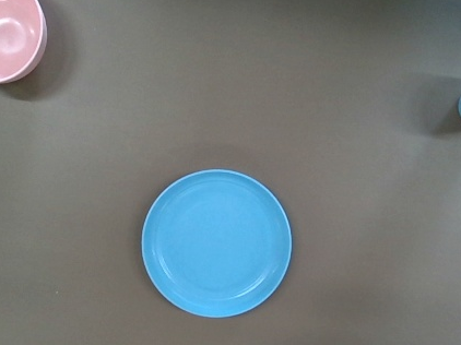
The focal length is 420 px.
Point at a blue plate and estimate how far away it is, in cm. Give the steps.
Location: (216, 232)
Edge pixels: (142, 243), (291, 243)
Span in pixels = 291 − 142 = 149 px
Actual span ≈ 20.0 cm
Distance = focal length × actual span / span in pixels = 420 × 20.0 / 149 = 56.4 cm
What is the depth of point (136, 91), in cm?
55.9
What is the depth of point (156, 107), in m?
0.561
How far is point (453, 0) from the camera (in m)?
0.543
